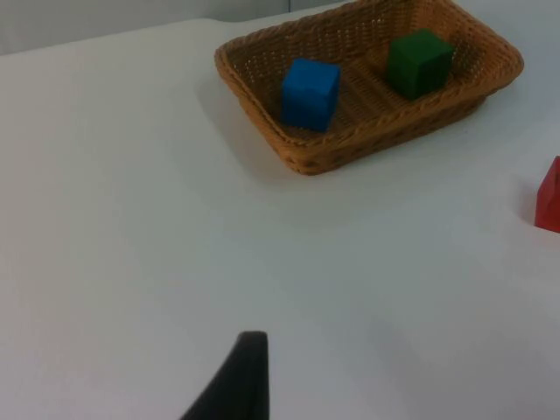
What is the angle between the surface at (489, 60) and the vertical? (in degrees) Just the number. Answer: 16
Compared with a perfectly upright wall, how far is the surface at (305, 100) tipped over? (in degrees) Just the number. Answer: 1
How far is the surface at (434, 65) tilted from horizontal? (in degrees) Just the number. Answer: 88
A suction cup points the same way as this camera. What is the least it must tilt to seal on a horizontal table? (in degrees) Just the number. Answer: 41
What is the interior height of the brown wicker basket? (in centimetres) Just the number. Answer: 5.5
